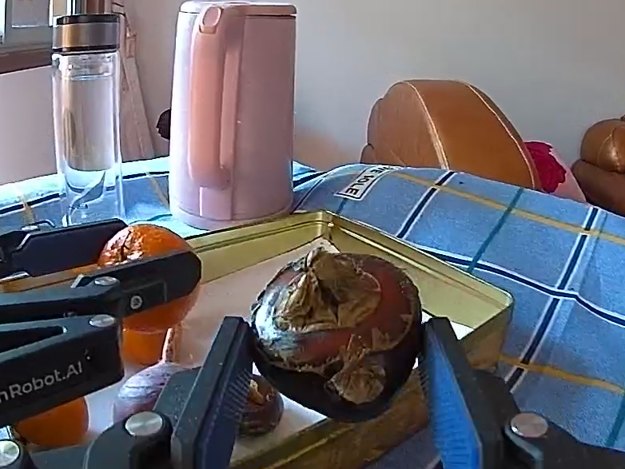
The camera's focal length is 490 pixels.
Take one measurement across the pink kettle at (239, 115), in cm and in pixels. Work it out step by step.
Real size ~ 12.6 cm
Edge pixels: (171, 114), (292, 116)
Size in pixels = sqrt((292 - 171)**2 + (116 - 114)**2) = 121 px
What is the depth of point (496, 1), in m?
2.347
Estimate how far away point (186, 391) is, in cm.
8.7
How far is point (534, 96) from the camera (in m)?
2.498
